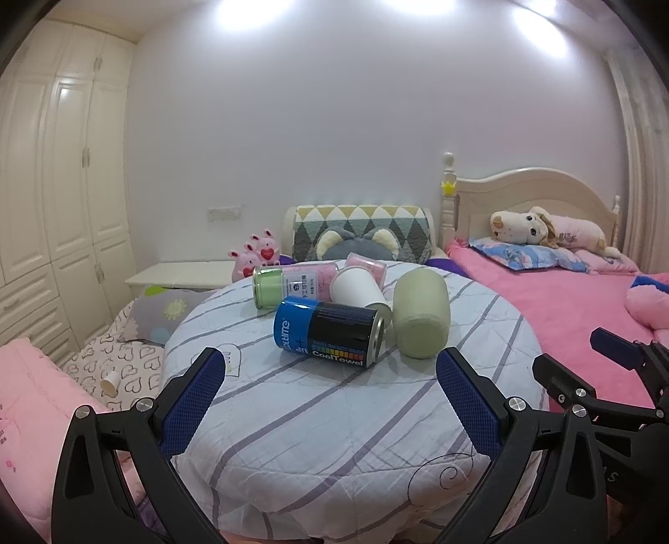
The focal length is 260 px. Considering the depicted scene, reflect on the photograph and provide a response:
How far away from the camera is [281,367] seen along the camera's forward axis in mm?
263

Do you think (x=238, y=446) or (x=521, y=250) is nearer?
(x=238, y=446)

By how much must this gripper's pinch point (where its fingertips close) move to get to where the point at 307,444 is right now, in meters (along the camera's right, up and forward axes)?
(-0.017, -0.098, 0.040)

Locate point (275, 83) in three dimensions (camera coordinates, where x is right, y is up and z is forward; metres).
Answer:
(-0.300, 1.067, 1.129)

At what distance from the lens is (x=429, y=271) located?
12.81 inches

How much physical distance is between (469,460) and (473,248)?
1.285m

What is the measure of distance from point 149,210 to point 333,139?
4.462ft

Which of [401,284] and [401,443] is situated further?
[401,284]

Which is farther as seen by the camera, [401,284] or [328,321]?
[401,284]

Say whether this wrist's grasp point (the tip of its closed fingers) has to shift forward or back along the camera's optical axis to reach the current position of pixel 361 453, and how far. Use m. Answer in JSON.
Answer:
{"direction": "forward", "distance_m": 0.030}

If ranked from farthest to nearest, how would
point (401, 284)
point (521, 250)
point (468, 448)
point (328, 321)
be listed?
1. point (521, 250)
2. point (401, 284)
3. point (328, 321)
4. point (468, 448)

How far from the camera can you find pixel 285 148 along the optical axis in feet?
4.165

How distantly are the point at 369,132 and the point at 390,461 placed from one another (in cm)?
137.1

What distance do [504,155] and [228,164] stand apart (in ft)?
5.268

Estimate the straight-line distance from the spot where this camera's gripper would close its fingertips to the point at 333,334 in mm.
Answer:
124

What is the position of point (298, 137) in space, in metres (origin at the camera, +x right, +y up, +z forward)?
(-0.163, 0.735, 1.240)

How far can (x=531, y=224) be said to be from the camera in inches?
39.30

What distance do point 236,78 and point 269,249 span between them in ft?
3.614

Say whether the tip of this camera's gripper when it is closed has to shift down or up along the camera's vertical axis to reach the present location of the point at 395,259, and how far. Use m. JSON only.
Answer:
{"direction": "up", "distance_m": 0.099}

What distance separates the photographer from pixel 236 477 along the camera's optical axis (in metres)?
0.145

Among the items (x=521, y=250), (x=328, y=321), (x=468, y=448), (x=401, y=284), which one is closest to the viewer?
(x=468, y=448)

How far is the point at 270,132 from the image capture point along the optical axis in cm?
124.2

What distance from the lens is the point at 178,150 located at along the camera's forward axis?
4.329 feet

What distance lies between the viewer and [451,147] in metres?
1.154

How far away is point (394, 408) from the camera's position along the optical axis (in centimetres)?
20.2

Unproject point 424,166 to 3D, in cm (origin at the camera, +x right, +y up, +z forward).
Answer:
(50.3, 57.0, 121.5)

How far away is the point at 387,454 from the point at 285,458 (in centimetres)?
7.7
